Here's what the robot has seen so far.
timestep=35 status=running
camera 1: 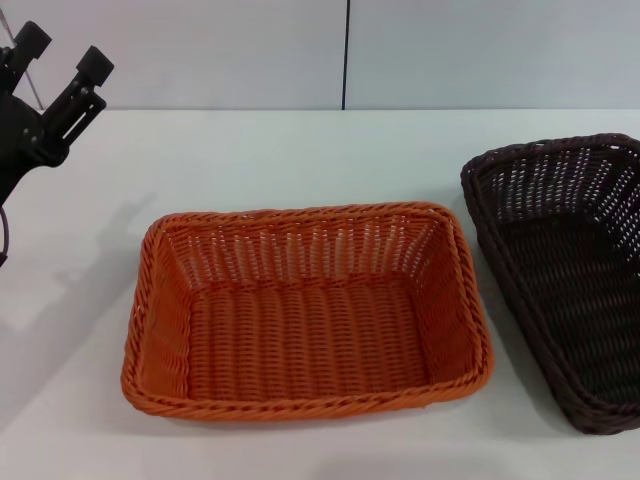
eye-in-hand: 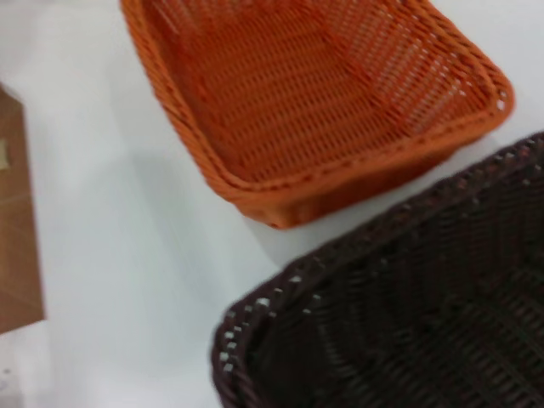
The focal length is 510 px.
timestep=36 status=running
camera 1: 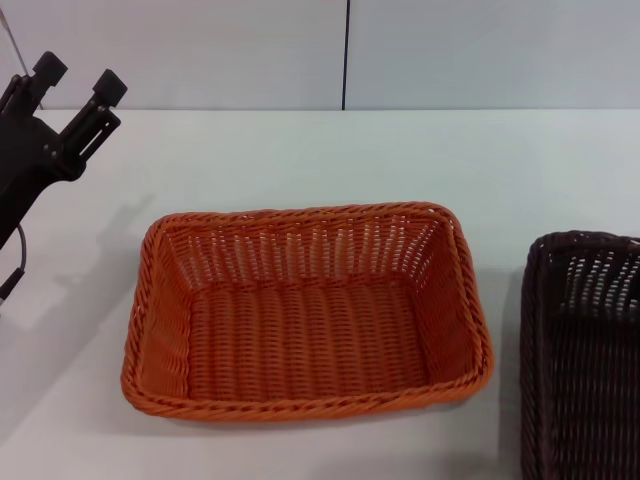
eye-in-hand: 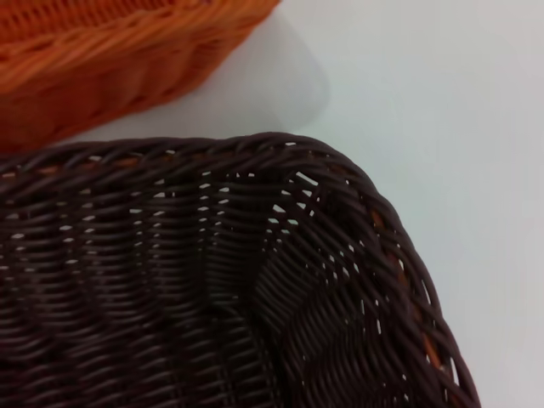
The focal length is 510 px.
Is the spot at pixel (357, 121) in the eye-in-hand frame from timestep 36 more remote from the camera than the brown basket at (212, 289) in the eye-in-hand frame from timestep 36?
Yes.
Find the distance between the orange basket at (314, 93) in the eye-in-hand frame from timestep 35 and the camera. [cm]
Close to 42.6 cm.
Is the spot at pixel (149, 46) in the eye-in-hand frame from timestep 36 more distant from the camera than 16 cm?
Yes.
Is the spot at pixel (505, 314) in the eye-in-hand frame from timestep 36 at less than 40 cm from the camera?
Yes.
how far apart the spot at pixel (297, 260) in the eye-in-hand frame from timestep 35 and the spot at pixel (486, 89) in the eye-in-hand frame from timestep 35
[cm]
I get 16.9 cm.
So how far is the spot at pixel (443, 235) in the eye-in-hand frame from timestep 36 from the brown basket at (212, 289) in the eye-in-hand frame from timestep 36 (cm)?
~13.1 cm
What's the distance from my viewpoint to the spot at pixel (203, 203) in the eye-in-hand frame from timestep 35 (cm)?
About 38.6 cm from the camera.
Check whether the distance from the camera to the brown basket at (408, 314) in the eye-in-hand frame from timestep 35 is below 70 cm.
Yes.
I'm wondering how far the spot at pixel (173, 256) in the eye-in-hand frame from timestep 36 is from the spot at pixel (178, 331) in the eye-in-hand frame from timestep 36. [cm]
It's about 3.9 cm.
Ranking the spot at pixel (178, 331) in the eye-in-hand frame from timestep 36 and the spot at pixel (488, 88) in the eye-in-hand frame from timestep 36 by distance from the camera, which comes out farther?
The spot at pixel (488, 88) in the eye-in-hand frame from timestep 36 is the more distant one.
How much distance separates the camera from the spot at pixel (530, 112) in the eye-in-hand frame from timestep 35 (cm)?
Roughly 42.7 cm.
